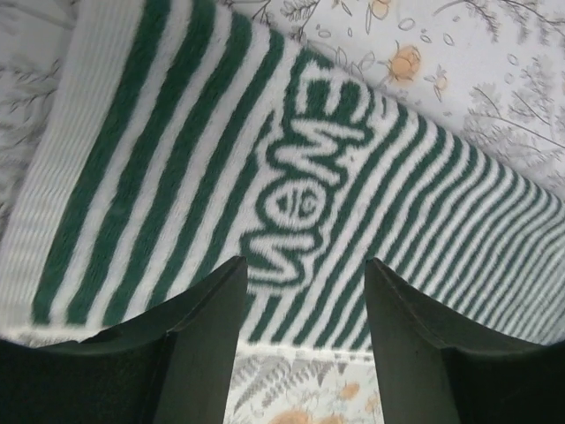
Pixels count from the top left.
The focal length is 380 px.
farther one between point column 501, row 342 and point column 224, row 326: point column 224, row 326
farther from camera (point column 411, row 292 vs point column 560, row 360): point column 411, row 292
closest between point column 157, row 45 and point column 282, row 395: point column 157, row 45
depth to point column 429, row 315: 86 mm
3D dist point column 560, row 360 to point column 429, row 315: 50 mm
